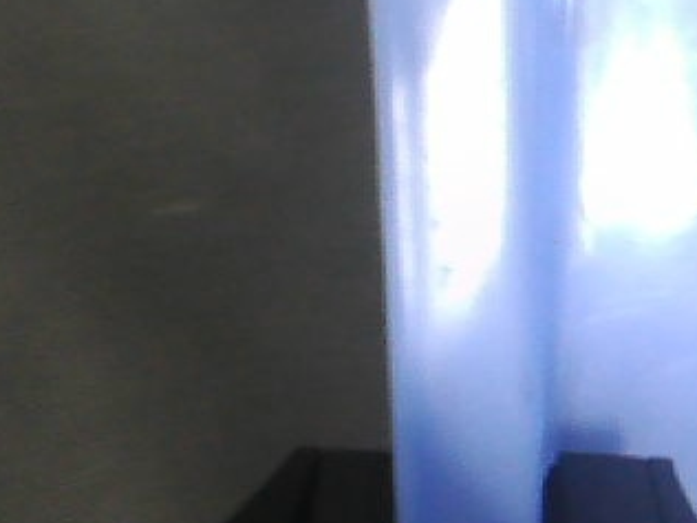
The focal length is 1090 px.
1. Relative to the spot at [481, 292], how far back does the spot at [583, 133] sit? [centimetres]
3.3 centimetres
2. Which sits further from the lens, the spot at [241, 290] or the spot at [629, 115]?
The spot at [241, 290]
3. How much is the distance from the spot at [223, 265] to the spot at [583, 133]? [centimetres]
20.3 centimetres
